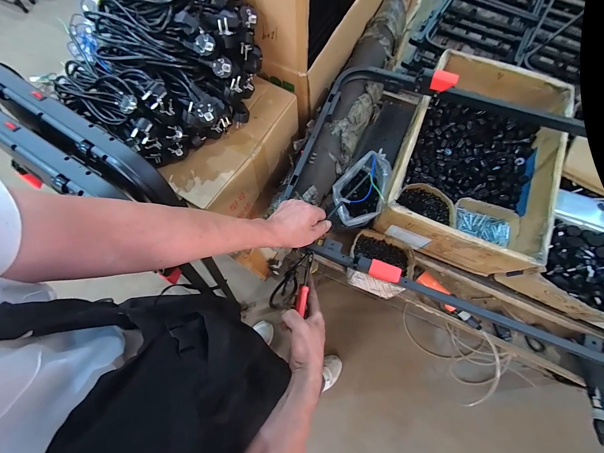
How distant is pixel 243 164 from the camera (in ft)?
1.784

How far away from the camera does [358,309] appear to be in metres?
1.282

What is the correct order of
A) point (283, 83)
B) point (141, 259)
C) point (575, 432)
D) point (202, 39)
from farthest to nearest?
point (575, 432) > point (283, 83) > point (202, 39) > point (141, 259)

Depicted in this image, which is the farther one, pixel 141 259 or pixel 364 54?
pixel 364 54

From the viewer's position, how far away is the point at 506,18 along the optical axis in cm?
157.2

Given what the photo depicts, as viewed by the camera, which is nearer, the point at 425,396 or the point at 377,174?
the point at 377,174

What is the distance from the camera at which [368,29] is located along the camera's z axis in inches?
28.75

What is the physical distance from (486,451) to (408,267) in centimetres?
115.4

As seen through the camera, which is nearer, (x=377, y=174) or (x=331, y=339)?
(x=377, y=174)

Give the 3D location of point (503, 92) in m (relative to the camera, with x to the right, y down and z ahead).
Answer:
(0.571, -0.380, 0.727)

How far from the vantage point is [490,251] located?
1.829ft

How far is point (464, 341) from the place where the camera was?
4.157ft

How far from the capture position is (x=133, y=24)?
1.616 ft

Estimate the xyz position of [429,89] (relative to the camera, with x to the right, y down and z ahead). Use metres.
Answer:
(0.303, -0.327, 0.613)

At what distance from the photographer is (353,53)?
28.84 inches

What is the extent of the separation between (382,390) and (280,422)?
1.148m

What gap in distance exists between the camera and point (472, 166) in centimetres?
73.8

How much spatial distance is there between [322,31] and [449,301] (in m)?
0.778

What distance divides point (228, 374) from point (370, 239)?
480mm

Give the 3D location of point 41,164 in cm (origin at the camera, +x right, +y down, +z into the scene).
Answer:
(-41.5, -9.9, 40.9)

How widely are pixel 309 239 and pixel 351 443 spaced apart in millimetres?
1157

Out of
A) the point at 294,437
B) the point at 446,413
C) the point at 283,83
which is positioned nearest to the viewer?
the point at 294,437

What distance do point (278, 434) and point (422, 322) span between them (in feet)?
3.815
